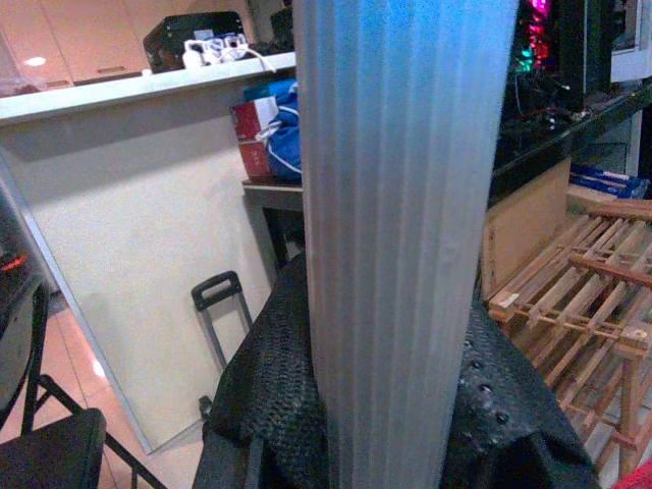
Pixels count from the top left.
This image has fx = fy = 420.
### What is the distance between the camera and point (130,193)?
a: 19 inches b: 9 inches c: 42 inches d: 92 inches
c

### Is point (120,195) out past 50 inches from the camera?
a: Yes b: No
b

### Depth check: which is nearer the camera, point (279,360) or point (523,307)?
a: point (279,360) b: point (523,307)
a

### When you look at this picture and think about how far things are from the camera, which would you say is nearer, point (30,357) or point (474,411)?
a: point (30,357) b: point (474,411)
b

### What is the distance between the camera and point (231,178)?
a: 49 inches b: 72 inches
a

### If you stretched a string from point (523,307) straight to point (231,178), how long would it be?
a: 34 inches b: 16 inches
a

